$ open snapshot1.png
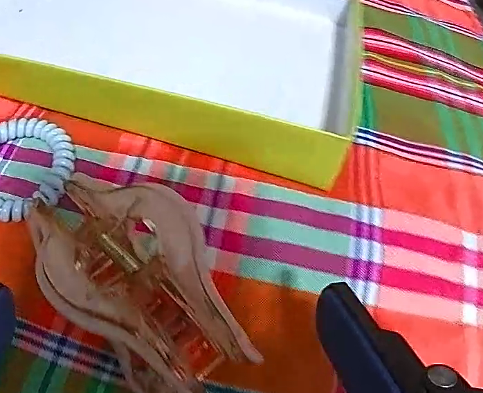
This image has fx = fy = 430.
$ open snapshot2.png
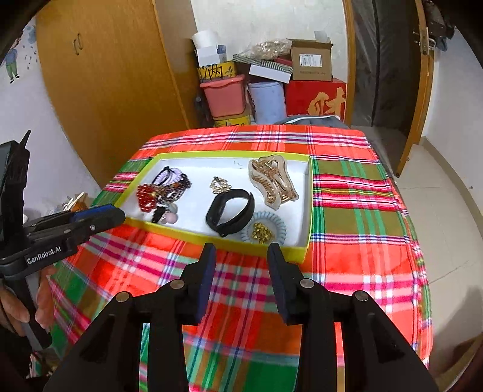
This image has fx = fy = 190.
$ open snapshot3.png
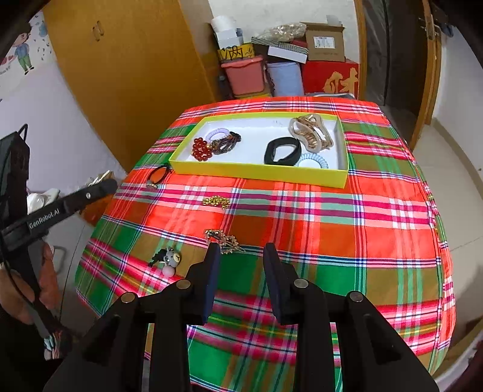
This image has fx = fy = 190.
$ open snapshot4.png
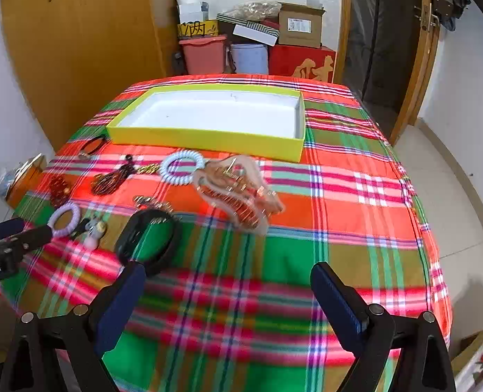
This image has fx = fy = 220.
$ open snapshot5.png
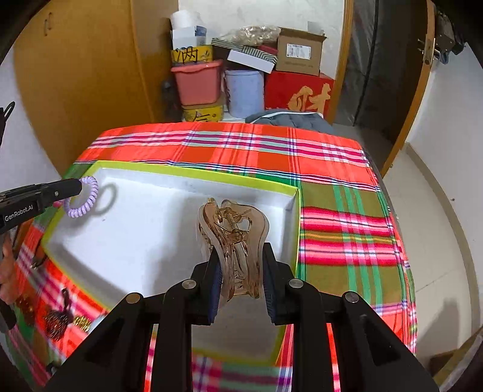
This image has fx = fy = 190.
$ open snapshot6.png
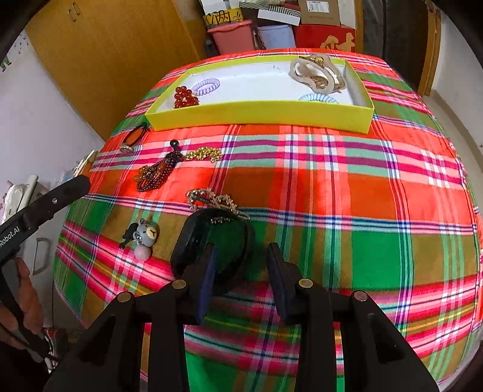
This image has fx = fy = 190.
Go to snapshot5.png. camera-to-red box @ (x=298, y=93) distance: 0.857 m
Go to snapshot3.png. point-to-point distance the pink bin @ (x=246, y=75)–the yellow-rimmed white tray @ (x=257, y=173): 0.856 m
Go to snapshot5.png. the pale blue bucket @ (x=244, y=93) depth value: 0.793 m
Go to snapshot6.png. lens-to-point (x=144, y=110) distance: 0.303 m
